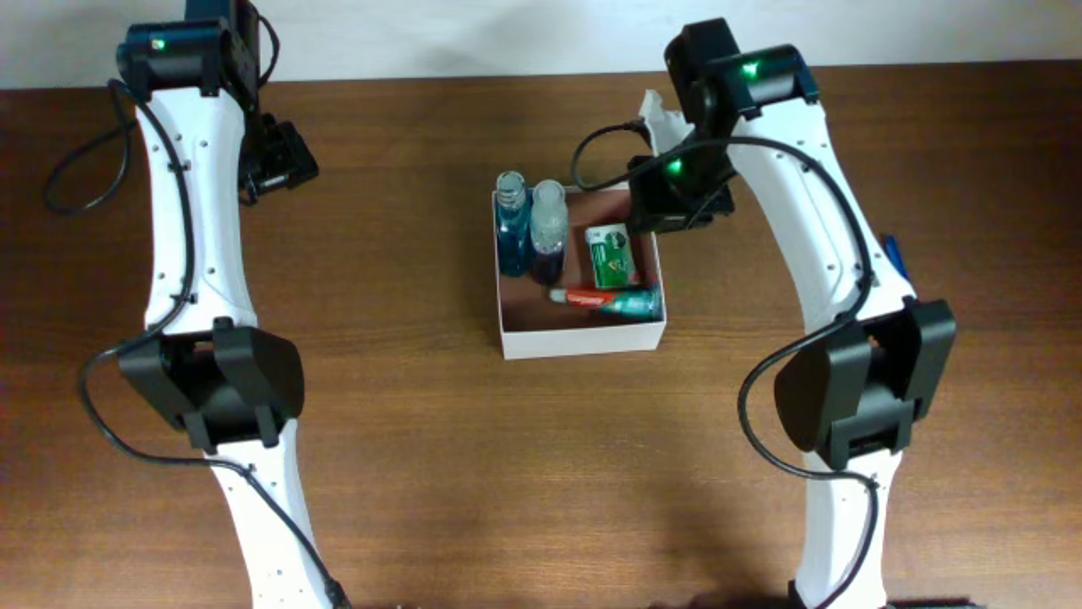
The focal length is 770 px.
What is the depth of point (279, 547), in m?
0.64
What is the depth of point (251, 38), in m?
0.67
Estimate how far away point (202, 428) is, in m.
0.58
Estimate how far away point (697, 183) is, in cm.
71.0
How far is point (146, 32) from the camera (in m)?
0.56
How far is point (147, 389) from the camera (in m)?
0.54
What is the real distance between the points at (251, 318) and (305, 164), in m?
0.26
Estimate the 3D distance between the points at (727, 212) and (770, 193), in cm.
18.2
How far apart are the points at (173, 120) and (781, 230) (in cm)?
45.1
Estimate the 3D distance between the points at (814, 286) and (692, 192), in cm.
20.7
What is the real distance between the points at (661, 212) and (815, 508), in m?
0.30
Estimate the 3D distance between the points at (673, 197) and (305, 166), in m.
0.36
